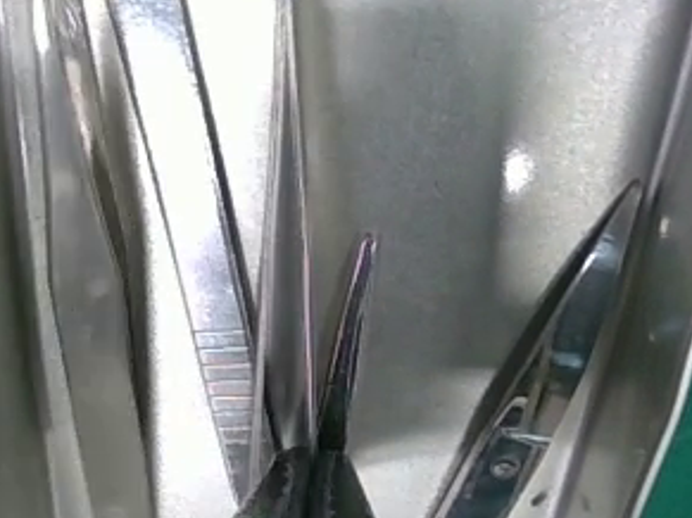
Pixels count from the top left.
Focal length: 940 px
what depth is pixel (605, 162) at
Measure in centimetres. 12.5cm from the camera.
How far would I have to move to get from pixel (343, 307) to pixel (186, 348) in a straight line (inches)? About 1.0in.
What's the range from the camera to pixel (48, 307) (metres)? Depth: 0.140m.
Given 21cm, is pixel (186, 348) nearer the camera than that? Yep.
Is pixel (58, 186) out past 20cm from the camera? Nope.
